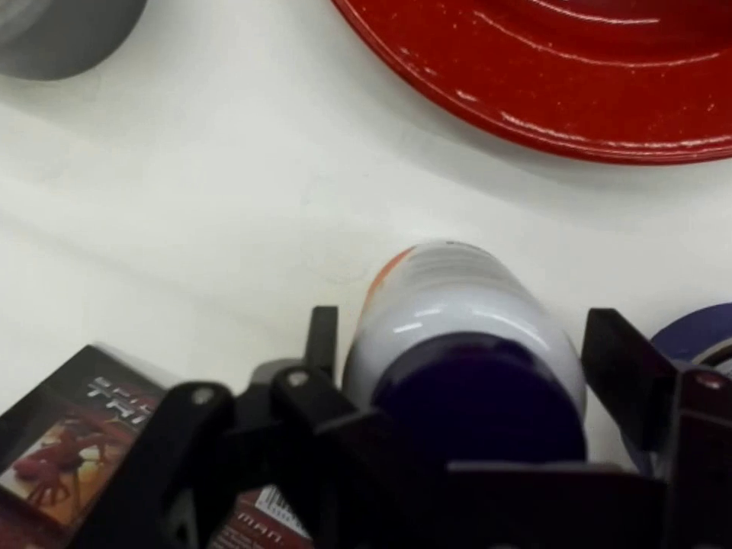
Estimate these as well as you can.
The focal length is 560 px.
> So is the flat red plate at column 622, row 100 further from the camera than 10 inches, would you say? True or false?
false
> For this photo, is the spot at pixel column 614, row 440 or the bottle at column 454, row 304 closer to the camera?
the bottle at column 454, row 304
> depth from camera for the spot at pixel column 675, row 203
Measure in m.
0.215 meters
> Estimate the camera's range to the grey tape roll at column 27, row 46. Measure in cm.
18.7 centimeters
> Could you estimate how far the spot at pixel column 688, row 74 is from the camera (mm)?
190 millimeters
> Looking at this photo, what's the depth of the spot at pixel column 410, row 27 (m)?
0.191 meters
